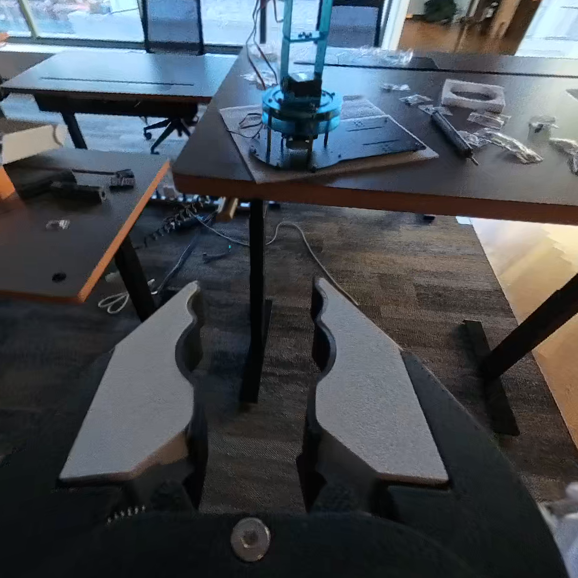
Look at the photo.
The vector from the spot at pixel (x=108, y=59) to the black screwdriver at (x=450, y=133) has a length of 242.8cm.
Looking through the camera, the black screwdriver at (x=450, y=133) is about 62.4cm away.
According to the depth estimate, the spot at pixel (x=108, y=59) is 213.6cm from the camera.
